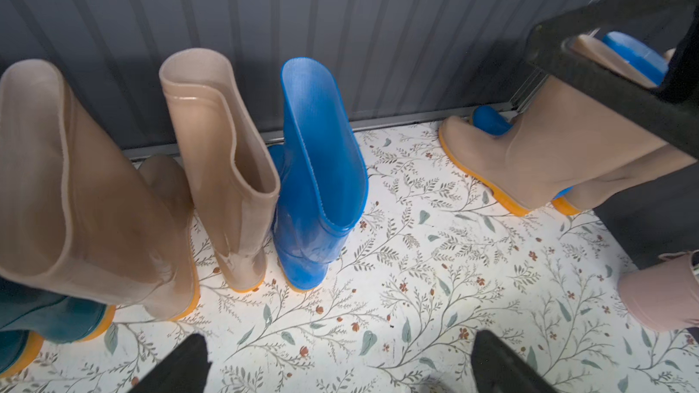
By how much, and which way, is the beige boot at pixel (86, 230) off to the side of the gripper? I need it in inches.
Answer:
Left 6.2 inches
So is the bright blue rubber rain boot at pixel (316, 221) left of the fingers, or right of them?
Answer:
Left
How far ahead, along the approach direction, is the bright blue rubber rain boot at pixel (316, 221) from the gripper fingers? I need it in inches.
Answer:
4.5 inches
How far must I translate sideways so my jaws align with the dark teal rain boot at pixel (14, 304)? I need it in inches.
Answer:
Left 10.1 inches
Tell me how much farther the gripper must advance to line up with the beige boot at pixel (86, 230). I need it in inches.
Answer:
3.4 inches
Compute the depth of the dark teal rain boot at pixel (14, 304) in camera coordinates. I need it in inches.
Answer:
9.0 inches
